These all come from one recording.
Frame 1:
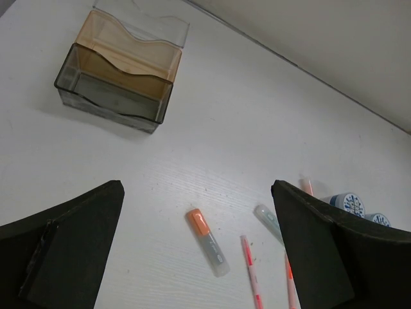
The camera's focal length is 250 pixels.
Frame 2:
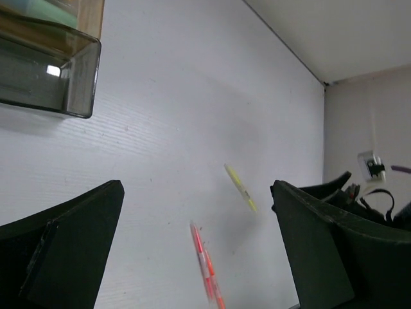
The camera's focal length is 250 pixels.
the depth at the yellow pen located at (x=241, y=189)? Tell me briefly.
The depth is 512 mm.
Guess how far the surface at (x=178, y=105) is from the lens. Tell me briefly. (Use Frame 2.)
The camera is 406 mm from the surface at (x=178, y=105).
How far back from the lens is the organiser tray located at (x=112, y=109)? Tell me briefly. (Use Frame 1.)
Roughly 426 mm.
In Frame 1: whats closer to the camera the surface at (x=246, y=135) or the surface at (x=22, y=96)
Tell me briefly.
The surface at (x=22, y=96) sits closer.
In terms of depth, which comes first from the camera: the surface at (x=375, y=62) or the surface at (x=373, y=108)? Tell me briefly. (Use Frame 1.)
The surface at (x=375, y=62), it seems.
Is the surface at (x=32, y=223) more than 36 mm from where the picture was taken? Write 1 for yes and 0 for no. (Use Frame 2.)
1
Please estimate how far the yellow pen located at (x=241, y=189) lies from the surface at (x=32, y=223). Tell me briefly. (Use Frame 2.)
449 mm or so.
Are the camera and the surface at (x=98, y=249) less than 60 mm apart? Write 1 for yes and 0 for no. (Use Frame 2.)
0
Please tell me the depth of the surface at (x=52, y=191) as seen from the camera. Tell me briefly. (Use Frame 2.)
The surface at (x=52, y=191) sits about 272 mm away.
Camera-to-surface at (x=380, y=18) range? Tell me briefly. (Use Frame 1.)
About 549 mm from the camera.
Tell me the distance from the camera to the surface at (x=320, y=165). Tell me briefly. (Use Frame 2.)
The surface at (x=320, y=165) sits about 840 mm away.
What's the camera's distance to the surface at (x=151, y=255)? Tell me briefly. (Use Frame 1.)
The camera is 383 mm from the surface at (x=151, y=255).
